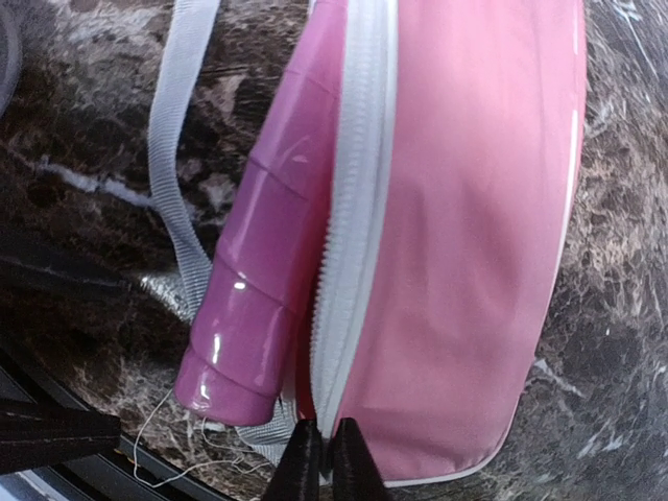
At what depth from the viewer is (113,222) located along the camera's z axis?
4.27 inches

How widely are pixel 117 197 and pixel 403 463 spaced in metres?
0.14

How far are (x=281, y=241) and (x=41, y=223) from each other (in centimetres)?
9.8

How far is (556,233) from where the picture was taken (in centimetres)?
12.1

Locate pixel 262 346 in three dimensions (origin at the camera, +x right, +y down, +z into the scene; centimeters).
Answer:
(-1.5, 2.4, 8.6)

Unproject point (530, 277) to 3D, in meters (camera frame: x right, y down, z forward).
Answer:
(0.078, 0.010, 0.120)

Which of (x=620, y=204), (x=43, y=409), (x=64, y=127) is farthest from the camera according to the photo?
(x=620, y=204)

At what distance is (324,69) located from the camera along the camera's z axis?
89 millimetres

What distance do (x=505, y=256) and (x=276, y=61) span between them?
4.20 inches

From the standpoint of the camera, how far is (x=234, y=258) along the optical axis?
0.286 ft

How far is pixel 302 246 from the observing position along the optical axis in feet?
0.29

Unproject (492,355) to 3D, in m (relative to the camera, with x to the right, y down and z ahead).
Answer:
(0.062, 0.038, 0.119)

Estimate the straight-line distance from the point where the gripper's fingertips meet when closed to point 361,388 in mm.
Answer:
24

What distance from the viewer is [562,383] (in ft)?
0.43

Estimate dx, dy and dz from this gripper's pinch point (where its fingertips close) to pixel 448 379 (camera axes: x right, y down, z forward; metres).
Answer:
(0.044, -0.006, 0.023)

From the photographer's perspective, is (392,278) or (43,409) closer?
(43,409)

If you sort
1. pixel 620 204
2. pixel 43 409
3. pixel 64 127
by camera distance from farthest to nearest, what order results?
pixel 620 204, pixel 64 127, pixel 43 409

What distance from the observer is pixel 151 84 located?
10.8 cm

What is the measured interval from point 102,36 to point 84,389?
0.14m

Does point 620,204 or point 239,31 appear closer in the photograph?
point 239,31

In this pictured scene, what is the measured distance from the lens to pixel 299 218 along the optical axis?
88 millimetres

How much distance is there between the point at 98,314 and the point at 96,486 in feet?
0.27

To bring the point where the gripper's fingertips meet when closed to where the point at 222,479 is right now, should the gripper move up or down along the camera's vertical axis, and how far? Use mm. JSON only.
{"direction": "down", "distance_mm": 37}

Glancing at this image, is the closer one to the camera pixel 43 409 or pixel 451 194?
pixel 43 409

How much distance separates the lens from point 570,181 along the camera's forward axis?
0.396 feet

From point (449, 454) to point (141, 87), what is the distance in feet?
0.60

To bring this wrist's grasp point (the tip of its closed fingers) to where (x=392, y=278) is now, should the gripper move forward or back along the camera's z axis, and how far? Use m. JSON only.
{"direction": "forward", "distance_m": 0.020}
